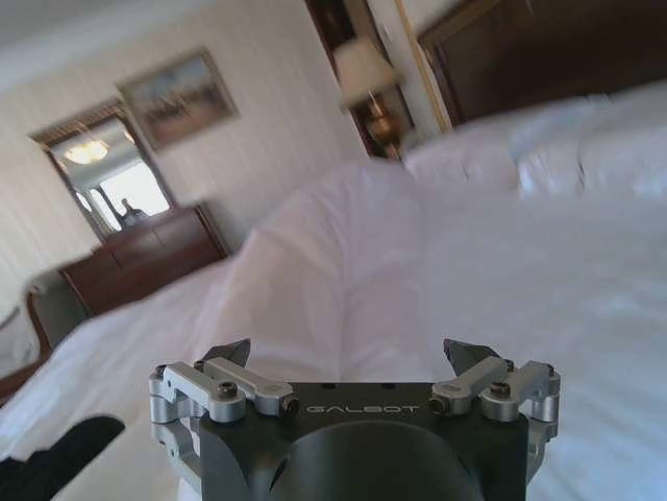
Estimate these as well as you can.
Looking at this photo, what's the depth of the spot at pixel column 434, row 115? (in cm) 235.6
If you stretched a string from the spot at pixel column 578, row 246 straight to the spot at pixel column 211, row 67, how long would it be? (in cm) 343.7
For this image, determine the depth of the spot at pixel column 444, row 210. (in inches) 47.6
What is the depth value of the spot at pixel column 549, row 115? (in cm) 131.8
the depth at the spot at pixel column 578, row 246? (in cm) 69.7
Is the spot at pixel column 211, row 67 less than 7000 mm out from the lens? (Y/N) Y
